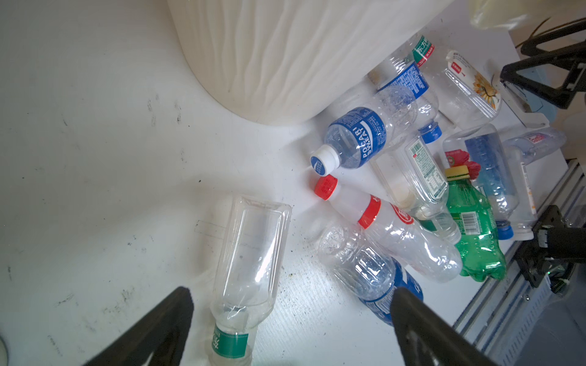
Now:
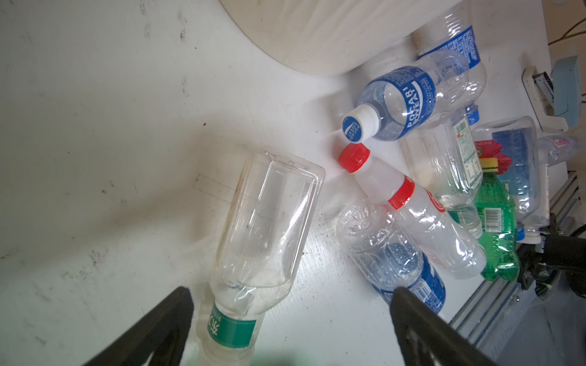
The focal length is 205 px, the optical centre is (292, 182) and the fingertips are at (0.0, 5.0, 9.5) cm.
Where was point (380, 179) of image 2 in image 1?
[350, 202]
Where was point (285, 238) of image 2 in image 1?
[267, 263]
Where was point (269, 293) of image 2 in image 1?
[257, 310]
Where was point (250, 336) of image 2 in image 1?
[245, 346]
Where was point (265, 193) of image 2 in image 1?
[249, 229]
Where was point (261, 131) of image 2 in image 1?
[245, 178]
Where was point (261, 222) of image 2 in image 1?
[251, 252]
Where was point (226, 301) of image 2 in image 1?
[224, 321]
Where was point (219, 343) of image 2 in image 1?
[221, 355]
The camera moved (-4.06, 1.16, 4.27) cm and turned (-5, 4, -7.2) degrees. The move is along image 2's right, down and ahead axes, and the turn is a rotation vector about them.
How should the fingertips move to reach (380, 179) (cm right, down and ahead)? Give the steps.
In image 1: (350, 202)
Lens distortion: small
Without the rotation = (350, 202) rotated by (5, -4, 7.2) degrees = (333, 190)
Shift in x = 333 - 380 = -47 px
Pixels from centre = 333 - 292 = 41 px
Depth = (focal length * move right - pixels from centre * move ahead) / shift = (205 * (-4.06) - 41 * 4.27) / (-47) = (-832.3 - 175.07) / (-47) = -1007.37 / (-47) = 21.4 cm
Right of the camera = (x - centre x) * depth / focal length = (380 - 292) * 21.4 / 205 = 9.2 cm
Down from the camera = (y - centre y) * depth / focal length = (179 - 182) * 21.4 / 205 = -0.3 cm
Offset = (right, down, depth) - fingertips = (9.2, -0.3, 21.4) - (0.0, 5.0, 9.5) = (9.2, -5.3, 11.9) cm
Would the fingertips close on that exact spot? no
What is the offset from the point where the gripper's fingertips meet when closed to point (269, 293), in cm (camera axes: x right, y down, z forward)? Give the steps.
In image 1: (257, 310)
Lens distortion: small
Without the rotation = (257, 310) rotated by (5, -4, 7.2) degrees = (230, 282)
Shift in x = 230 - 269 = -39 px
Pixels from centre = 230 - 292 = -62 px
Depth = (focal length * move right - pixels from centre * move ahead) / shift = (205 * (-4.06) - (-62) * 4.27) / (-39) = (-832.3 - (-264.74)) / (-39) = -567.56 / (-39) = 14.6 cm
Right of the camera ~ -1.6 cm
Down from the camera ~ 7.5 cm
Offset = (right, down, depth) - fingertips = (-1.6, 7.5, 14.6) - (0.0, 5.0, 9.5) = (-1.6, 2.5, 5.1) cm
Would the fingertips close on that exact spot? no
